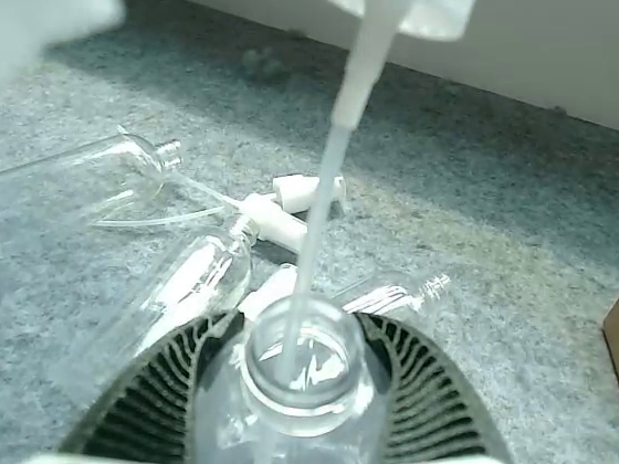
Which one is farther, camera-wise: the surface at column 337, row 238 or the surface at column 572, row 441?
the surface at column 337, row 238
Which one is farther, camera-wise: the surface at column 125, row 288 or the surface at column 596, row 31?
the surface at column 596, row 31
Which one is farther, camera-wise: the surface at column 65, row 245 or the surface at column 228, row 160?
the surface at column 228, row 160
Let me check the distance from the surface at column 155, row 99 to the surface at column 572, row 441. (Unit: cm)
34.3 centimetres
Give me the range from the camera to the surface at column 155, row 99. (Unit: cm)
38.2 centimetres
